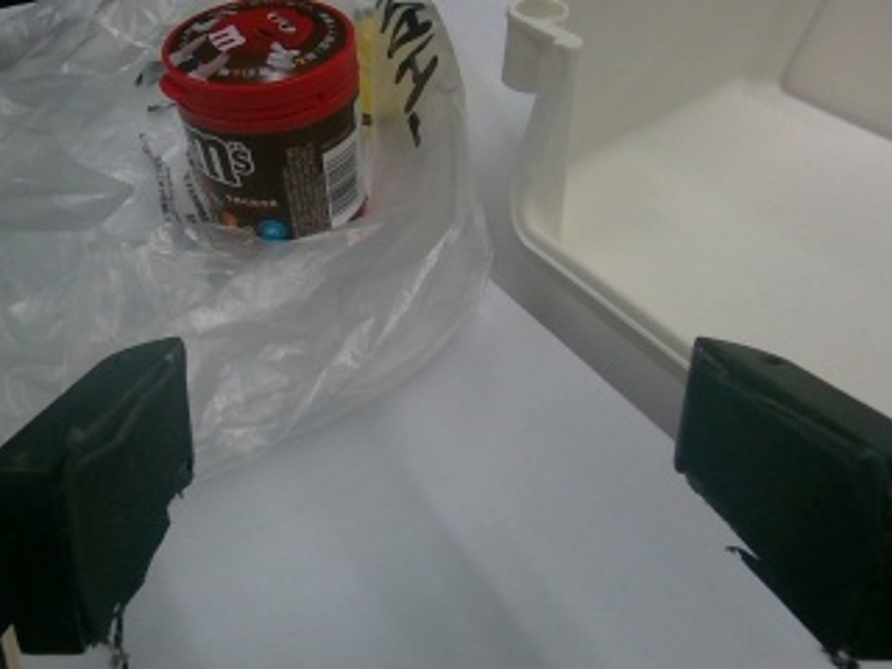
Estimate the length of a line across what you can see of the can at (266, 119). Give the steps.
True span ~ 5.8 cm
Opposite edges: (185, 124), (357, 114)
Span in the image = sqrt((357 - 185)**2 + (124 - 114)**2) = 172 px
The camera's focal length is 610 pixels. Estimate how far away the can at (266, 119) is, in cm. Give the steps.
Distance from the camera = focal length * true span / span in the image = 610 * 5.8 / 172 = 20.6 cm
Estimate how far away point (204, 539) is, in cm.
17.0
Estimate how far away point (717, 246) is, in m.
0.233
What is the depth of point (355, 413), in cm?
19.2
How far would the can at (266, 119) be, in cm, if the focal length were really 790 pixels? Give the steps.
Distance from the camera = focal length * true span / span in the image = 790 * 5.8 / 172 = 26.6 cm
